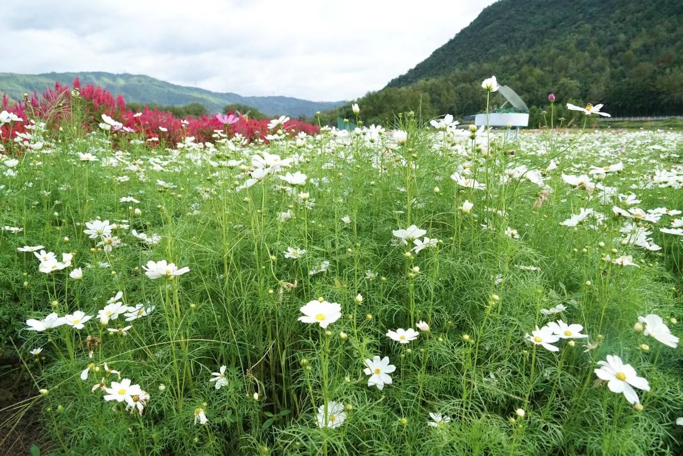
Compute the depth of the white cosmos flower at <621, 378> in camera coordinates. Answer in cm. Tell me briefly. I'd say 58.1 cm.
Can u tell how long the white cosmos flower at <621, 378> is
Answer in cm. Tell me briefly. 7.0 cm or so.
